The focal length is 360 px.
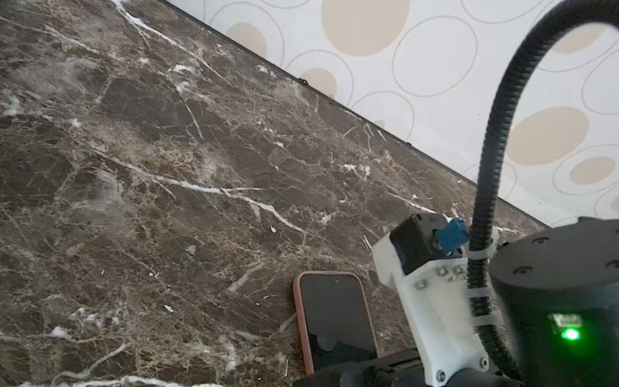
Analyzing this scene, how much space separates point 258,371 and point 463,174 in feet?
1.623

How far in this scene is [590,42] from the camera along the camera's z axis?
474 mm

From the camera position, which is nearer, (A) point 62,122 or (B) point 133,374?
(B) point 133,374

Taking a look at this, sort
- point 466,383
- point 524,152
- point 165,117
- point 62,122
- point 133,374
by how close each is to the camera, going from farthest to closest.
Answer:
point 524,152 → point 165,117 → point 62,122 → point 133,374 → point 466,383

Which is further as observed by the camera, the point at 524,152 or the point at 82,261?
the point at 524,152

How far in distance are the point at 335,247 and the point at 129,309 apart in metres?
0.203

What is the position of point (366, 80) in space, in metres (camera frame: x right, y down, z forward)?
(0.077, -0.146, 0.527)

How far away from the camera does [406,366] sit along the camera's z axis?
205 millimetres

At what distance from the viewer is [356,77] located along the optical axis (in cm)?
52.5

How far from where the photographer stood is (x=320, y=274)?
345 mm

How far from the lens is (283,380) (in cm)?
27.5

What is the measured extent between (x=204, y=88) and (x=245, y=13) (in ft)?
0.451

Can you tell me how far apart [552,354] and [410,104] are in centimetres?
46.8

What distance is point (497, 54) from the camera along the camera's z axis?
0.491 m

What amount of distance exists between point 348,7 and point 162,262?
36.0 centimetres

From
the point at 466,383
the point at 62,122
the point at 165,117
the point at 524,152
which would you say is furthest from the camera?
the point at 524,152

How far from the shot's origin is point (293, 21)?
0.477 meters

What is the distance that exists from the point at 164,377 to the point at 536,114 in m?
0.571

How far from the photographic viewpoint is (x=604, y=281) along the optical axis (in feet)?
0.361

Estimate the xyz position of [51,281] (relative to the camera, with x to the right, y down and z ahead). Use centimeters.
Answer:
(-17.4, 5.5, 22.8)

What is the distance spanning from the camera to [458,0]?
1.479 ft

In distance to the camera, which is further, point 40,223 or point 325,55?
point 325,55

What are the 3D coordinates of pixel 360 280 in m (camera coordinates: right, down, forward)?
(0.051, 0.085, 0.371)
